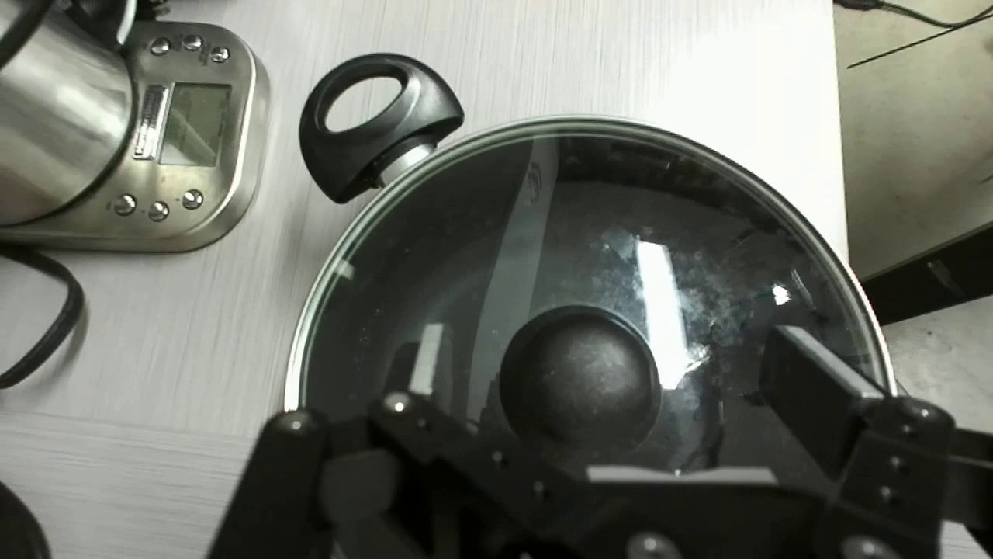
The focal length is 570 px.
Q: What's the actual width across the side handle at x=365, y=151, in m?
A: 0.080 metres
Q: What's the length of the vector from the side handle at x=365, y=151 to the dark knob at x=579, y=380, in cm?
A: 15.4 centimetres
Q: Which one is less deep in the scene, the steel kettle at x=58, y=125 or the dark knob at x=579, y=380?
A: the dark knob
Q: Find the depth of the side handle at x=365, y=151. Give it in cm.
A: 27.9 centimetres
